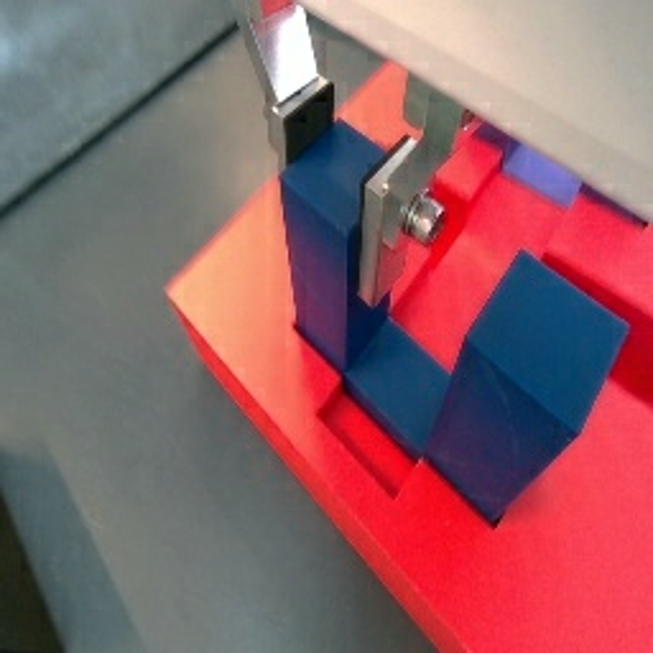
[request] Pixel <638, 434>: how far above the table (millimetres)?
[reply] 54 millimetres
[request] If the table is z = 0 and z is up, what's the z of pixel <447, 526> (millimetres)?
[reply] 54 millimetres
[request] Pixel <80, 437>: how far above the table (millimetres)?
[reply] 0 millimetres
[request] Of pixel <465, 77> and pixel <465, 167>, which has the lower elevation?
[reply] pixel <465, 167>
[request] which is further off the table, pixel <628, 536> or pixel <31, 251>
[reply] pixel <628, 536>
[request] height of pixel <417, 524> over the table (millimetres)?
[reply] 54 millimetres
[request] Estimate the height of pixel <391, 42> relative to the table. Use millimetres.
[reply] 163 millimetres
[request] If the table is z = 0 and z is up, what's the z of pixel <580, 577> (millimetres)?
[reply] 54 millimetres
